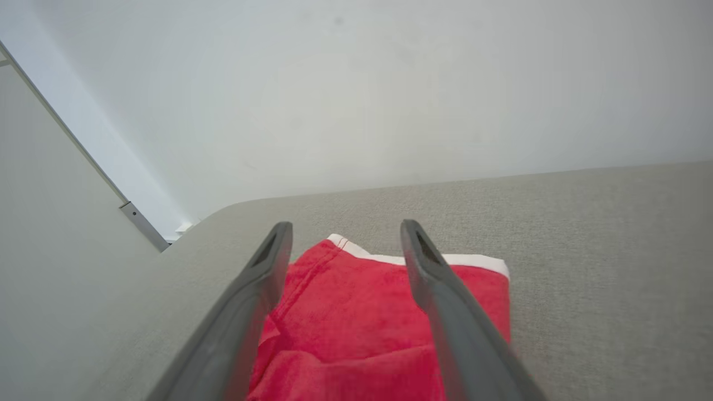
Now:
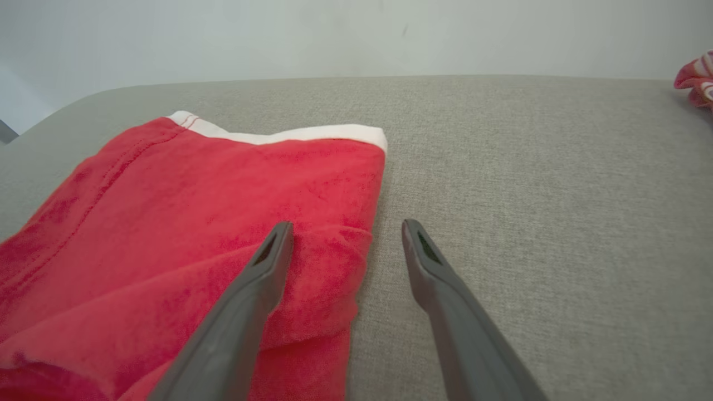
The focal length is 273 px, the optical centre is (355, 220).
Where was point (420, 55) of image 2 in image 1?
[495, 154]
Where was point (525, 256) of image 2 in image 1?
[648, 365]
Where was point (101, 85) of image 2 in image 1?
[230, 197]
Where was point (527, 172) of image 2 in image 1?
[634, 277]
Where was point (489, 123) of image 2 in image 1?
[583, 227]
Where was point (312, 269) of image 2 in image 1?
hidden
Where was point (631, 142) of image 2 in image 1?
out of view
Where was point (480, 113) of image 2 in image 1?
[572, 216]
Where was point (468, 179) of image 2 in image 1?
[575, 286]
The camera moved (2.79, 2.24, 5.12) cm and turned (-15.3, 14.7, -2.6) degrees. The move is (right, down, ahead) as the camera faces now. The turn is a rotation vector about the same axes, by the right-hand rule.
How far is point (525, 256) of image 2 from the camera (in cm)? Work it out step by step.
Same point in image 1: (648, 365)
Lens distortion: too large to triangulate
Depth by eye ≈ 13.2 cm
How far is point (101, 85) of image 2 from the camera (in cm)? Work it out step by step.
Same point in image 1: (230, 197)
Lens distortion: too large to triangulate
Depth by eye ≈ 64.7 cm
